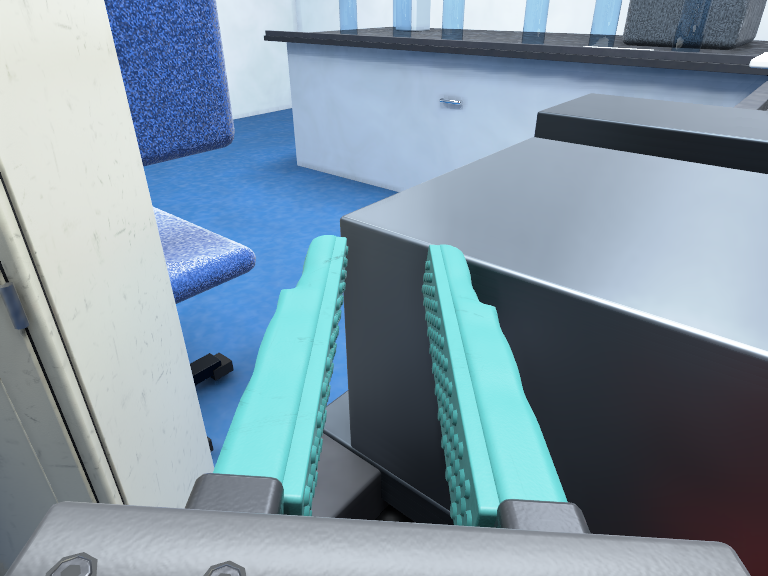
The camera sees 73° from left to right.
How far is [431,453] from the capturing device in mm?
209

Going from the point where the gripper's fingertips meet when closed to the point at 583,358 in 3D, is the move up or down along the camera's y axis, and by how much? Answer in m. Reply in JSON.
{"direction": "down", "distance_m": 0.028}

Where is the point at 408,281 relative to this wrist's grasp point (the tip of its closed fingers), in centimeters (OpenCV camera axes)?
(0.8, 0.6, 1.2)

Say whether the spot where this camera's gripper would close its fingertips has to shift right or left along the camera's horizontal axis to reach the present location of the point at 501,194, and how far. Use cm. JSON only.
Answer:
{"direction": "right", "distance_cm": 4.7}

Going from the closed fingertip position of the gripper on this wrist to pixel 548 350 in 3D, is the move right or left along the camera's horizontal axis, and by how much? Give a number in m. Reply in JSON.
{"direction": "right", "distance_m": 0.048}

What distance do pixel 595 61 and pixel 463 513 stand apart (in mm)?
2443

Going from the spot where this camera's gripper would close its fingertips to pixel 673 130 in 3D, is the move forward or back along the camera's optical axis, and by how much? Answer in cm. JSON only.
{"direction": "forward", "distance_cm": 14.5}

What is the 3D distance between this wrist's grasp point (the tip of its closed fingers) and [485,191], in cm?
7.0

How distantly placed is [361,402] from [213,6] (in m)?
1.022

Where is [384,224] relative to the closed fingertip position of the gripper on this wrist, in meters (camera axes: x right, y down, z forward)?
(0.000, -0.015, 0.016)

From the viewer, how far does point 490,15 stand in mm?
4086

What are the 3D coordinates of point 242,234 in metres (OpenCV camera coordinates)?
(-0.730, -0.276, 2.678)

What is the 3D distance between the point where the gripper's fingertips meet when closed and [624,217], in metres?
0.091

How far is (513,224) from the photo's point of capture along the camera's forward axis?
0.601 ft

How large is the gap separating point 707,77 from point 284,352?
2.438 meters

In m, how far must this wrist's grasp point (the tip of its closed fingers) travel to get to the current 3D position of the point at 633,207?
0.101

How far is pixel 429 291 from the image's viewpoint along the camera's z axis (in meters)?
0.148

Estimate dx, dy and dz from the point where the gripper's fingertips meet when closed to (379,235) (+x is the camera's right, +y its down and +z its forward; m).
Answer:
(-0.002, -0.010, 0.013)

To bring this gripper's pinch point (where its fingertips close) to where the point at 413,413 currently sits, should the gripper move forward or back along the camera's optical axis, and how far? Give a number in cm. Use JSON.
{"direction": "forward", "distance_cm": 3.9}

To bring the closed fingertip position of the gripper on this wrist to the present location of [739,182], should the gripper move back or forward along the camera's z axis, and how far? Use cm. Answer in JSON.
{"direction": "forward", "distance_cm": 5.5}
